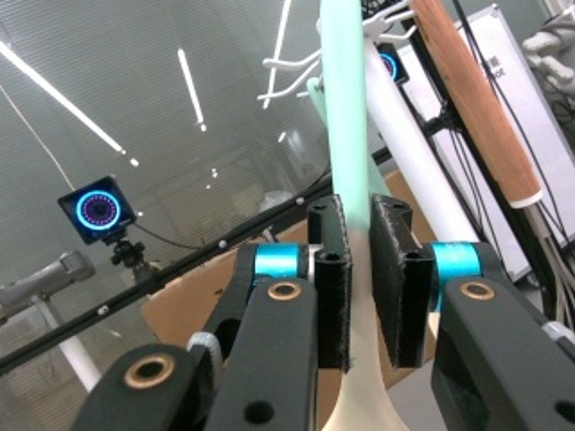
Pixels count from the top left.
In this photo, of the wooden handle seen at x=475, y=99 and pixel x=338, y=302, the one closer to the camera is pixel x=338, y=302.
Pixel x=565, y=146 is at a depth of 2.00 meters.
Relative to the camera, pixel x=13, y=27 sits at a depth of 2.43 meters.
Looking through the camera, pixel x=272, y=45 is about 2.74 meters away.
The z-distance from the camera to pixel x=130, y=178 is 2.51 meters.
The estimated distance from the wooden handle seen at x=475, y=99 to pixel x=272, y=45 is 2.80 meters.
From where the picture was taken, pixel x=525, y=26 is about 2.75 meters away.
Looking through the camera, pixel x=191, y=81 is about 2.61 meters away.
